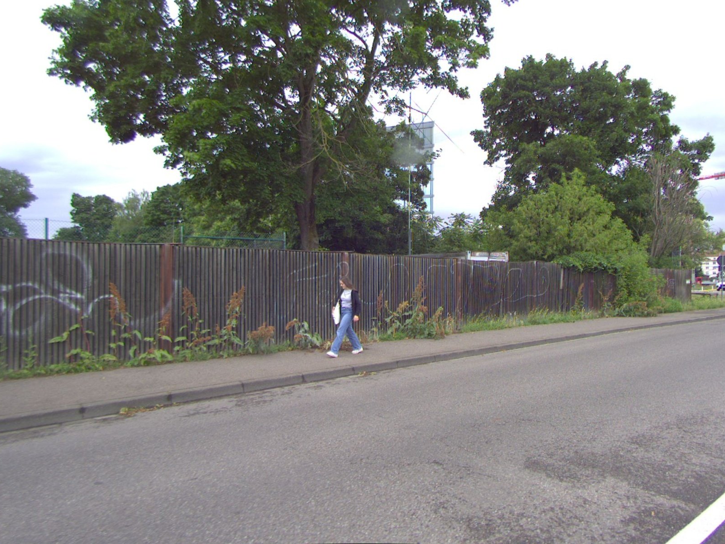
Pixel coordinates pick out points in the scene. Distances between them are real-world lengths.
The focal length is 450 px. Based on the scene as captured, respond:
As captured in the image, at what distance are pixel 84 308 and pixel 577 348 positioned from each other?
9586 mm

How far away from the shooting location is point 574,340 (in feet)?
35.8

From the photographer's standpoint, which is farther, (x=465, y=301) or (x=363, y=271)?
(x=465, y=301)

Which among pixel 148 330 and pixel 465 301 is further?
pixel 465 301

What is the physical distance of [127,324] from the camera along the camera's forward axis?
311 inches

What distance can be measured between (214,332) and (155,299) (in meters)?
1.18

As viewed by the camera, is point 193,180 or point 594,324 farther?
point 193,180

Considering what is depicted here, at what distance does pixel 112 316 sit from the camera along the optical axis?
25.5 feet

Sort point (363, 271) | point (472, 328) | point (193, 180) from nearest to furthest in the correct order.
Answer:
point (363, 271), point (472, 328), point (193, 180)

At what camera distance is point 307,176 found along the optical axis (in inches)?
783

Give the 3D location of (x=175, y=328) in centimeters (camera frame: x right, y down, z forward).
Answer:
(-349, 101, 839)

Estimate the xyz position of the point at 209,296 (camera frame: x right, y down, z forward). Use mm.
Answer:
(-2997, 454, 8759)

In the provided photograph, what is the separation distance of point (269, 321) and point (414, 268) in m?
4.42

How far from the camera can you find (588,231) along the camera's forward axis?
2151 centimetres

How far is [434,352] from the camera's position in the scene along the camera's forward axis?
8.98 metres

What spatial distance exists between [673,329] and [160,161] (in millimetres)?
18063

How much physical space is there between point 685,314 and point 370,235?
18873 mm

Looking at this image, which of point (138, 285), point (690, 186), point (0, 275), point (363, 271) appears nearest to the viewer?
point (0, 275)

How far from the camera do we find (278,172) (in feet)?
57.0

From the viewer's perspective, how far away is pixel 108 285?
7402mm

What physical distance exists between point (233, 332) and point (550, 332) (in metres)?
8.03

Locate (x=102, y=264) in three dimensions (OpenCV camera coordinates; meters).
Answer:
(-4.45, -0.12, 7.69)

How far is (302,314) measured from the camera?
394 inches
